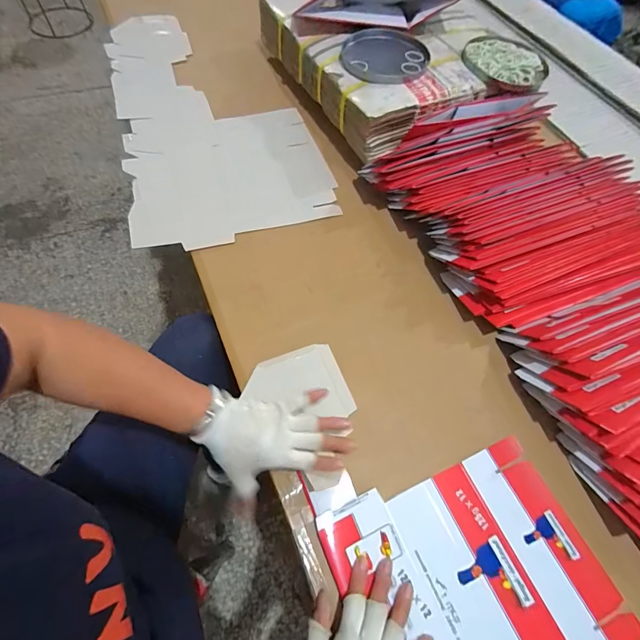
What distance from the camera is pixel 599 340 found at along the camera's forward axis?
1.584 ft

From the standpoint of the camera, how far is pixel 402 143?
2.115 ft

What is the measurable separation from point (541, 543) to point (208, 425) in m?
0.42

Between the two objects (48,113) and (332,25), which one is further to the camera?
(48,113)

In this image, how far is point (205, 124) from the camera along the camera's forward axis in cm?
77.2

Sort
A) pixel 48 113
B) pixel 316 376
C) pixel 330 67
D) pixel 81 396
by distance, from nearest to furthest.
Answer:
pixel 81 396 < pixel 316 376 < pixel 330 67 < pixel 48 113

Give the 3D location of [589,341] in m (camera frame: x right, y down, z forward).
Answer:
(0.360, 0.029, 0.481)

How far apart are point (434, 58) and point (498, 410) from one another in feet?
2.16

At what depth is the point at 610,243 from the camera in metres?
0.58

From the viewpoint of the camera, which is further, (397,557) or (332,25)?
(332,25)

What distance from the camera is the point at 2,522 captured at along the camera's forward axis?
0.19 m

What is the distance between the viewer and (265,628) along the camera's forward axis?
937 mm

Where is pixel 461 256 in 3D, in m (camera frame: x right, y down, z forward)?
(0.218, -0.098, 0.554)

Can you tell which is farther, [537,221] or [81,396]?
[537,221]

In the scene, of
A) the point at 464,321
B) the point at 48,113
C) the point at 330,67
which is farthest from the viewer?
the point at 48,113

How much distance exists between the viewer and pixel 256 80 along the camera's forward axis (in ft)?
3.07

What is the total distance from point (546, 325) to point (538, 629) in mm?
365

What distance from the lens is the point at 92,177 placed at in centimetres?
168.1

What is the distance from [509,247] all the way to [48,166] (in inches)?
81.71

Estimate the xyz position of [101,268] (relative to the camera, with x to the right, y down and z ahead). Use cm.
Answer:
(-88.1, -20.6, 144.9)

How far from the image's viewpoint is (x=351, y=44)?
71.1 cm

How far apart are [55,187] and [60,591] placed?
1.96 metres

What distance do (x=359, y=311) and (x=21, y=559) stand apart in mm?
454
